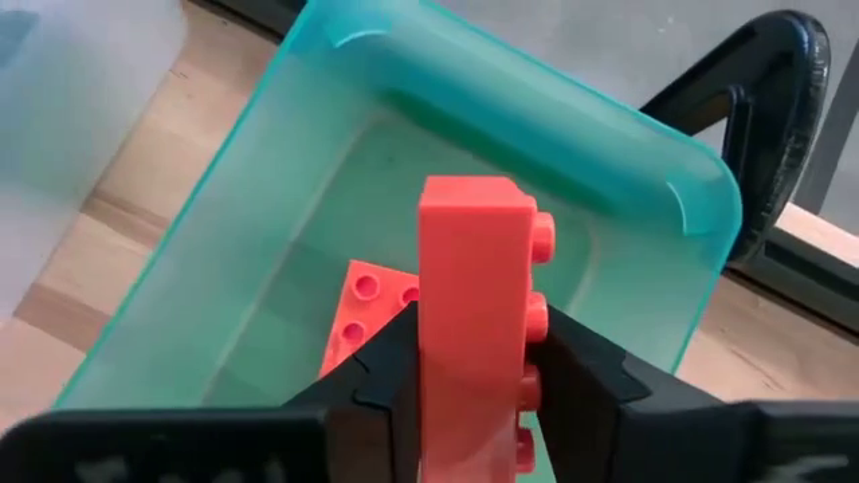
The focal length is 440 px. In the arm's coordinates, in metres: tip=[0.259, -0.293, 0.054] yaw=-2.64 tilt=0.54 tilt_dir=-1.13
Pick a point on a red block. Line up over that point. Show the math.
Red block: pixel (485, 230)
Where the gripper would land: (478, 316)
Gap right in the picture ~ -0.003 m
Gap up in the picture ~ 0.014 m
Picture right, in the arm's axes = (cos(yaw), sin(yaw)) = (cos(-2.64), sin(-2.64)) = (-0.877, -0.481)
Picture up, in the arm's axes = (-sin(yaw), cos(yaw)) = (0.481, -0.877)
Move = gap right * picture right + gap up * picture up = -0.003 * (-0.877, -0.481) + 0.014 * (0.481, -0.877) = (0.009, -0.011) m
Target = tip + move = (0.259, -0.293) + (0.009, -0.011) = (0.268, -0.304) m
Length of the move = sqrt(0.009**2 + (-0.011)**2) = 0.014 m
Lined up before the move (within 0.02 m)? 0.014 < 0.02, so yes
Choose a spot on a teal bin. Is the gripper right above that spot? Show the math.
Teal bin: pixel (397, 99)
Where the gripper would land: (478, 316)
Gap right in the picture ~ -0.025 m
Gap up in the picture ~ 0.084 m
Picture right, in the arm's axes = (cos(yaw), sin(yaw)) = (cos(-2.64), sin(-2.64)) = (-0.877, -0.481)
Picture up, in the arm's axes = (-sin(yaw), cos(yaw)) = (0.481, -0.877)
Move = gap right * picture right + gap up * picture up = -0.025 * (-0.877, -0.481) + 0.084 * (0.481, -0.877) = (0.062, -0.062) m
Target = tip + move = (0.259, -0.293) + (0.062, -0.062) = (0.321, -0.355) m
Length of the move = sqrt(0.062**2 + (-0.062)**2) = 0.088 m
Lined up (within 0.02 m)? 0.088 >= 0.02, so no
